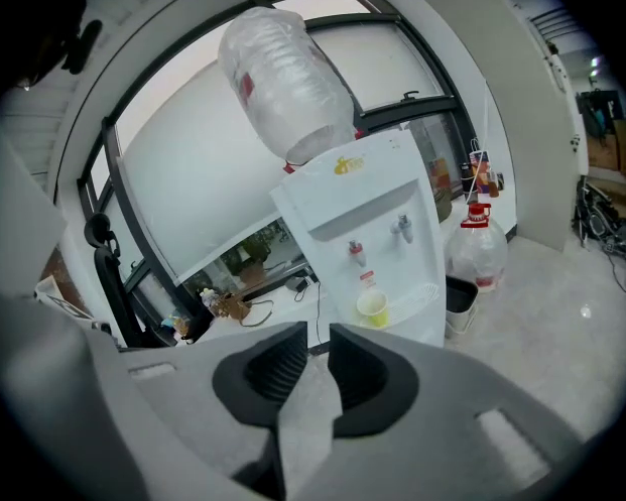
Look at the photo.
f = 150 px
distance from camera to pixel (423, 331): 40.3 centimetres.
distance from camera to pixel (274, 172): 83.7 centimetres.
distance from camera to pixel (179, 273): 103.3 centimetres.
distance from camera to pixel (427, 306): 36.5 centimetres.
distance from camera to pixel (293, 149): 31.2 centimetres.
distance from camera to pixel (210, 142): 73.7 centimetres.
